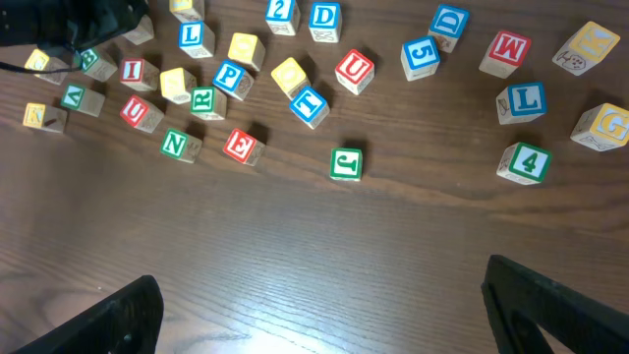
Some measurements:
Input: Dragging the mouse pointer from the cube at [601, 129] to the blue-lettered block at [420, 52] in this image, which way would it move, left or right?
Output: left
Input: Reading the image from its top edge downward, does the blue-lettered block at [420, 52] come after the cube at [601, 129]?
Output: no
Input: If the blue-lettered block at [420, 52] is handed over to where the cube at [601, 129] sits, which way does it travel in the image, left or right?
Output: right
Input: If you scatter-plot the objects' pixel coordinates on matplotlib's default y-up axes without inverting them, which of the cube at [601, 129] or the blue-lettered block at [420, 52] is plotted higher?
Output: the cube
